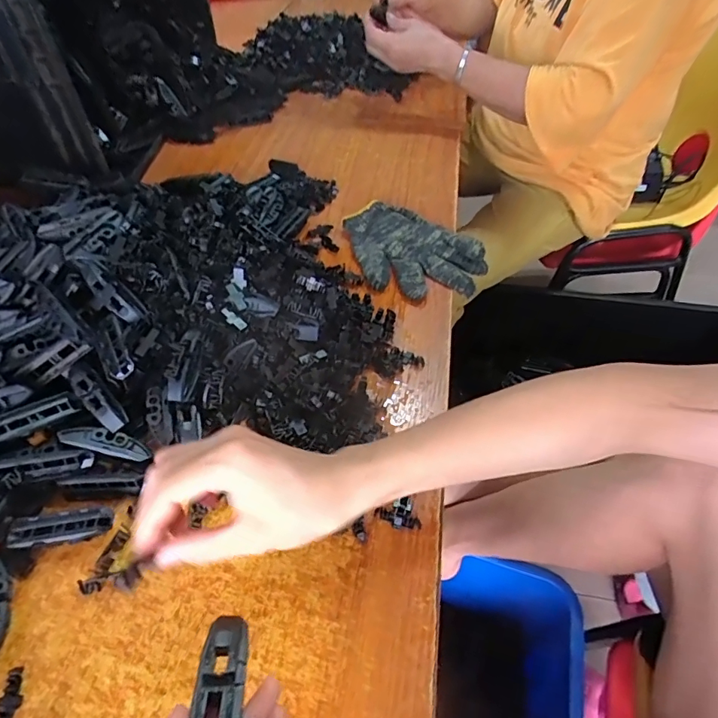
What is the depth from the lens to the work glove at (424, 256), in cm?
55.3
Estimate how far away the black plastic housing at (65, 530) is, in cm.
34.3
